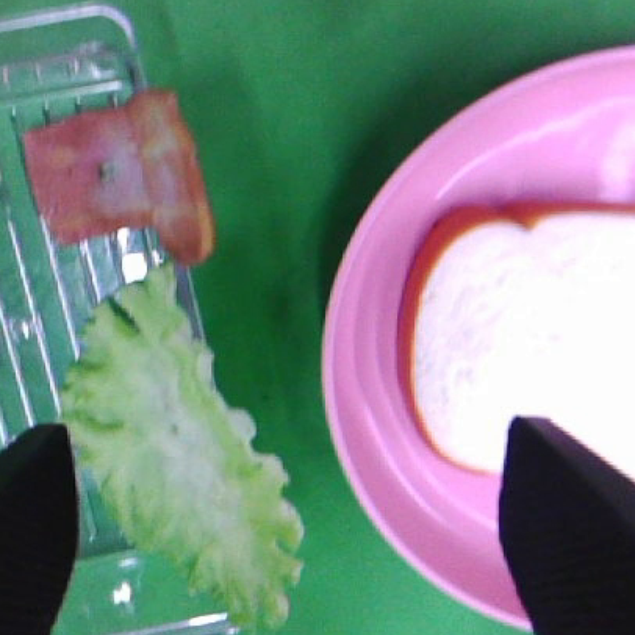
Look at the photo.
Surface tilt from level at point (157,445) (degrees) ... 44
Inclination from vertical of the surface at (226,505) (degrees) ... 29
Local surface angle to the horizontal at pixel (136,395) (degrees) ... 24
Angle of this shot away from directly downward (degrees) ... 15
